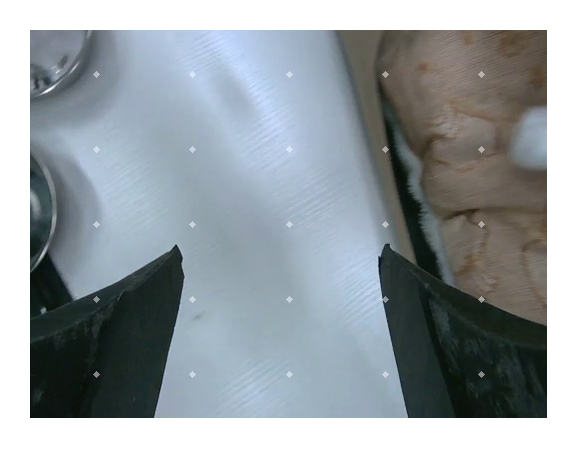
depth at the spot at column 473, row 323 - 8 cm
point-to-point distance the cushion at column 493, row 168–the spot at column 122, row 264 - 31 cm
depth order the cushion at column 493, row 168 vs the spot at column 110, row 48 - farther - the spot at column 110, row 48
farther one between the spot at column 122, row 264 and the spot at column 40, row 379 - the spot at column 122, row 264
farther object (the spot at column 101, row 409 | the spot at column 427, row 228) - the spot at column 427, row 228
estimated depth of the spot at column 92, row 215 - 35 cm
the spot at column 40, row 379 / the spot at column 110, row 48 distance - 36 cm
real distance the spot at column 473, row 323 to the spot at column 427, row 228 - 25 cm
